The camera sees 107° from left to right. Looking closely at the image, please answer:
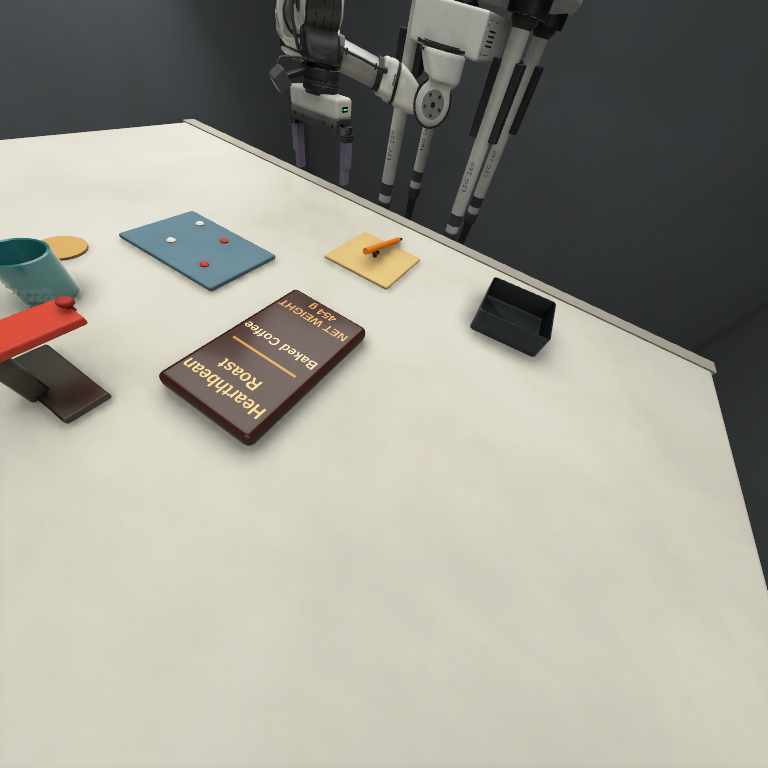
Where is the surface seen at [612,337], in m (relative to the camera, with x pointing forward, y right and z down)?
(0.647, 0.522, -0.106)

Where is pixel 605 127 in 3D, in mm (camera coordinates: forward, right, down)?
(1450, 1135, -1315)

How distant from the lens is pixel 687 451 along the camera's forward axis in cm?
48.1

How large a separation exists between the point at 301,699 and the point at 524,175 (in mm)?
2341

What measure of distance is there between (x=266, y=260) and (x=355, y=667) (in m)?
0.634

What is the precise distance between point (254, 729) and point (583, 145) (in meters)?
2.353

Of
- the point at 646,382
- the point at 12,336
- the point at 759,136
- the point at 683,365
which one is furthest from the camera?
the point at 759,136

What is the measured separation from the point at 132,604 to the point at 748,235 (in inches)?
100.80

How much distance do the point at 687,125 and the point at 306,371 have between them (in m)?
2.139

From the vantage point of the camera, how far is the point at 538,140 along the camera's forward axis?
1.606m

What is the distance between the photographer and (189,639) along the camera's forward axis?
247 mm

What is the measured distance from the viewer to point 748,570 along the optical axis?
37.5 centimetres

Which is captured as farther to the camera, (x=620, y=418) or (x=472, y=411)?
(x=620, y=418)

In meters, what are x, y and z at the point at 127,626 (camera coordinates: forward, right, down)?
(0.245, -0.222, 0.210)

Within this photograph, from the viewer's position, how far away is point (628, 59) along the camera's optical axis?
50.79 inches

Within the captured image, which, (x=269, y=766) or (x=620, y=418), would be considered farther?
(x=620, y=418)

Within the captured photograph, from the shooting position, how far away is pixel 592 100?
4.649 ft

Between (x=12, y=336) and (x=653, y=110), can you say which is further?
(x=653, y=110)

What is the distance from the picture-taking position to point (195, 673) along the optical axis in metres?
0.236

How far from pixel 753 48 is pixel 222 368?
226.8cm

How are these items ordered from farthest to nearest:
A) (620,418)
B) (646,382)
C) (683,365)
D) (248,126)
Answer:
(248,126) > (683,365) > (646,382) > (620,418)

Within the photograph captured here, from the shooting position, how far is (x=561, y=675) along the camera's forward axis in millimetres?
277

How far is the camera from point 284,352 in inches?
16.40
